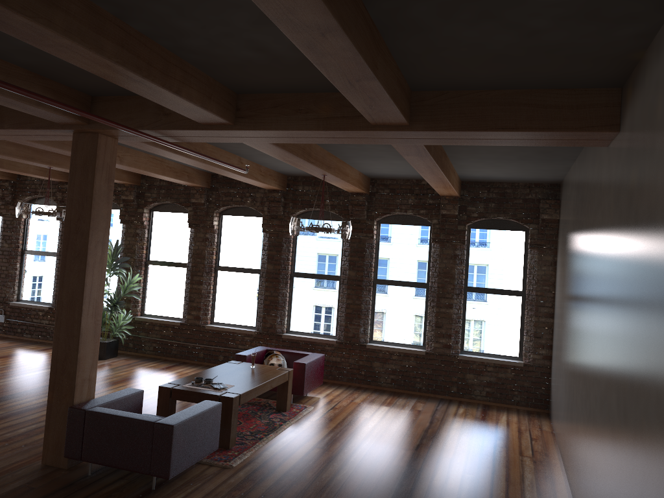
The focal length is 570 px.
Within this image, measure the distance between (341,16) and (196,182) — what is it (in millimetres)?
7669

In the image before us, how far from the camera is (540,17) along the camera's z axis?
2.93 m

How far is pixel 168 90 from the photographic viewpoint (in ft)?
12.6

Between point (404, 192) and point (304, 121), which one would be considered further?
point (404, 192)

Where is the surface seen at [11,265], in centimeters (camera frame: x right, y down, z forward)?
(-646, 87, 1157)

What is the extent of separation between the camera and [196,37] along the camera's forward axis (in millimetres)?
3566

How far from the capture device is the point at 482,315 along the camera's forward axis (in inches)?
354

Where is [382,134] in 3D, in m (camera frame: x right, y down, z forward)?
(0.40, -0.70, 4.55)

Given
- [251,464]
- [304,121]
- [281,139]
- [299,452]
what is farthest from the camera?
[299,452]

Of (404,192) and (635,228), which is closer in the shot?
(635,228)

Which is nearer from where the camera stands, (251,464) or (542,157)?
(251,464)

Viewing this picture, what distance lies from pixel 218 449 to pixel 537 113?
4.48 metres

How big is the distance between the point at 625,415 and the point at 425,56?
2.43 metres

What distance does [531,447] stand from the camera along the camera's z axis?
6.79 metres

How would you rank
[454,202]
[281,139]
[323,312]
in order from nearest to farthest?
[281,139] < [454,202] < [323,312]

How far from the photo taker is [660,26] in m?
2.93

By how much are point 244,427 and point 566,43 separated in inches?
213

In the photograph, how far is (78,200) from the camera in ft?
17.6

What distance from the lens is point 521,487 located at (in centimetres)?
551

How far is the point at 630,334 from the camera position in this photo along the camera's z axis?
327 centimetres

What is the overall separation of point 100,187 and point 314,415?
4023 millimetres

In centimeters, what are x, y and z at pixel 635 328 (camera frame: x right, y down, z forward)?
(167, 58, 315)

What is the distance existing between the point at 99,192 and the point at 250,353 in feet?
12.3
